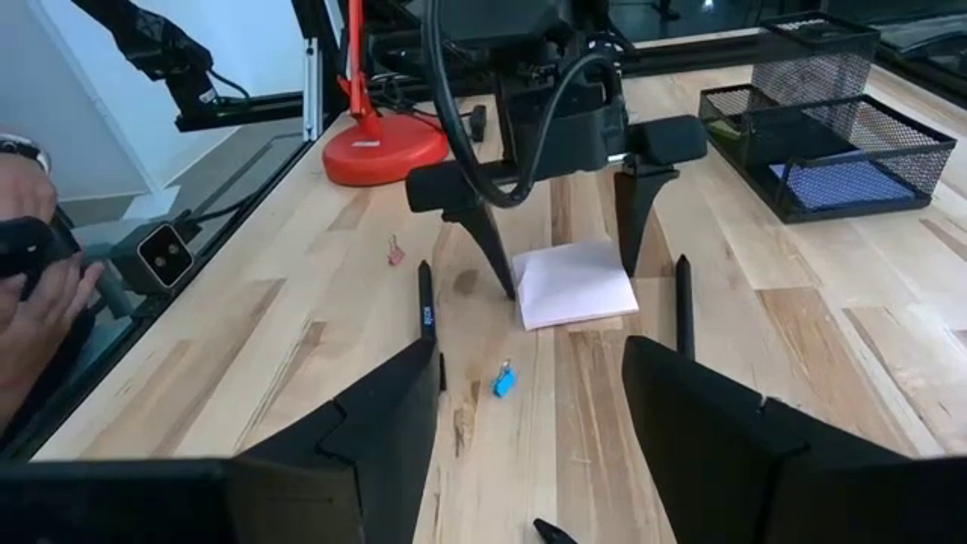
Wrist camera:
Prompt: Suppose the image is mirrored across its vertical midline. Is the organizer located at [801, 133] then right or left of centre?
Response: Left

Prompt: Facing the lens head-on, would the organizer located at [801, 133] be off to your left or right?
Response: Left

